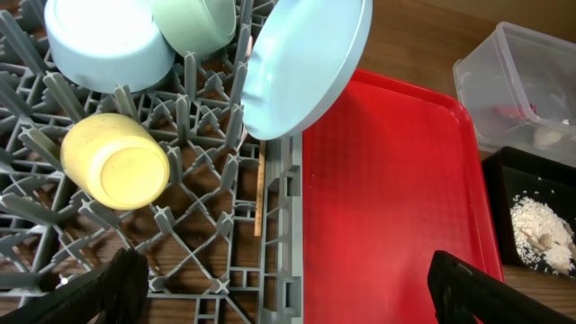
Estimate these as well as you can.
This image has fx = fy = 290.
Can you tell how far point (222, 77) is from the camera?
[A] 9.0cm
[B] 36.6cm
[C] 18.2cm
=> B
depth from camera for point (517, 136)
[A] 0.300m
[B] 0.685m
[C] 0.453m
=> C
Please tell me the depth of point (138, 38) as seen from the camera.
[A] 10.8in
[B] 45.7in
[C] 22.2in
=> A
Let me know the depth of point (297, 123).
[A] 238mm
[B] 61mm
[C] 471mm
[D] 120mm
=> A
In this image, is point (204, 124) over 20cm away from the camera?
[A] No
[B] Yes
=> B
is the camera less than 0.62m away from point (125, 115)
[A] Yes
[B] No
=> A
